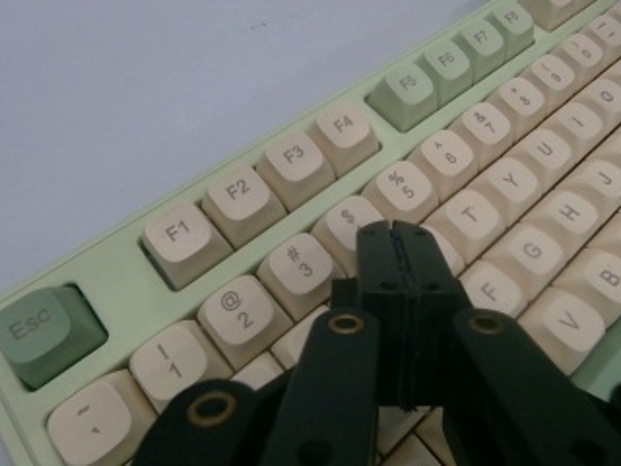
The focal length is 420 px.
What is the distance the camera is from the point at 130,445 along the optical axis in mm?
93

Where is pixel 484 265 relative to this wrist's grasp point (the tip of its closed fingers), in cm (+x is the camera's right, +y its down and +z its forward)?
(2.8, 0.2, 0.1)

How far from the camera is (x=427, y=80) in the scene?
137 millimetres

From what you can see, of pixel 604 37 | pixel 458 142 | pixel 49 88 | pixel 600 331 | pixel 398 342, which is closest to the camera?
pixel 398 342

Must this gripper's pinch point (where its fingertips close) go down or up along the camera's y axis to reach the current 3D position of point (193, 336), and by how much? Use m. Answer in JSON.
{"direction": "down", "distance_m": 0.018}

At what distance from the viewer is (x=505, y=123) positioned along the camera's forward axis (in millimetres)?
131

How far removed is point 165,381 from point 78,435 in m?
0.019

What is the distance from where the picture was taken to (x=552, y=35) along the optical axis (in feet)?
0.529

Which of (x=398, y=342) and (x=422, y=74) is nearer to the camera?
(x=398, y=342)

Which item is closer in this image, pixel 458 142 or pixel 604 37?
pixel 458 142

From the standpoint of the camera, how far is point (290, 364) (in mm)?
101

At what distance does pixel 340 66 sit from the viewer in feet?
0.651

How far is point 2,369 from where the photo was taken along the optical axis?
105 mm

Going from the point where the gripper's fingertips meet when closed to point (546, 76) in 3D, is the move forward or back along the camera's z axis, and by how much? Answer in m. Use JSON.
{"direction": "forward", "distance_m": 0.030}

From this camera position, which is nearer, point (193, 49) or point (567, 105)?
point (567, 105)

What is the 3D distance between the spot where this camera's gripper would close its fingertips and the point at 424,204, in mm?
21

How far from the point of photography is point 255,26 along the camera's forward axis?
0.217 m

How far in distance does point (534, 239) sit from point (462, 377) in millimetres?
68

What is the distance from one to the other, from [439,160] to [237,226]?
2.45 inches

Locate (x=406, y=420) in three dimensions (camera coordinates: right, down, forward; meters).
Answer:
(0.021, 0.041, 0.091)

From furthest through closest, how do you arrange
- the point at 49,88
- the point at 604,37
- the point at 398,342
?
the point at 49,88 > the point at 604,37 > the point at 398,342

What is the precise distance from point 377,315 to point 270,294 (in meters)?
0.044

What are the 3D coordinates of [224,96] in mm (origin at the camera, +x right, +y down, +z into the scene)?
(-38, -61, 192)

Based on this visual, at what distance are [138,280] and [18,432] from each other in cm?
4.1

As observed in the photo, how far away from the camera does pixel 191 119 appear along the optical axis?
0.608 feet

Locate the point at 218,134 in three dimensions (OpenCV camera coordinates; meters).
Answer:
(-0.038, -0.041, 0.180)

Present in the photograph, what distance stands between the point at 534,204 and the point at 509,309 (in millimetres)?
42
